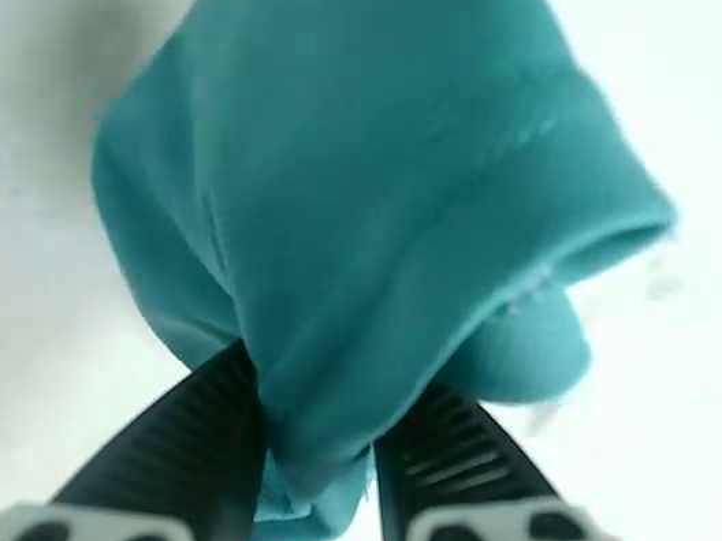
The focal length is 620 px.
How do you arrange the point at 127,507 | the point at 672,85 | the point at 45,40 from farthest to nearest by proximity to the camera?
the point at 672,85 > the point at 45,40 > the point at 127,507

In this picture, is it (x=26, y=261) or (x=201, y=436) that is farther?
(x=26, y=261)

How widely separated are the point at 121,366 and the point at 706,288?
31.3 centimetres

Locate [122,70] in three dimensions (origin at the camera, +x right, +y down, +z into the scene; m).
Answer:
(-0.095, -0.080, 0.242)

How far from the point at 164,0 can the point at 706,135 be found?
0.28 m

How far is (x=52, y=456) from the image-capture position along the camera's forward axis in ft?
0.86

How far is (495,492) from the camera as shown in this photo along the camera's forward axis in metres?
0.09

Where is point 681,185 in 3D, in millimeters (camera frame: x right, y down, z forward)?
(171, -46, 339)

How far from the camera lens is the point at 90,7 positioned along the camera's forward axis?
23.4cm

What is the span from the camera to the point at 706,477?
1.266 feet

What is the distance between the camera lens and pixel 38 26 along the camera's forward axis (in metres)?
0.23

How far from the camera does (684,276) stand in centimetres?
35.4

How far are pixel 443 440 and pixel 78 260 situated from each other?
0.20 meters

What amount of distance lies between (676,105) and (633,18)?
0.05m

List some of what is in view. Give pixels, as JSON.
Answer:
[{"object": "teal shirt", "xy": [353, 156]}]

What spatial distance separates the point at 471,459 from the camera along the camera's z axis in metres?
0.09

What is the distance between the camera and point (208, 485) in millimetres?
87

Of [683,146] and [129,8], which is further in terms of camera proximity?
[683,146]
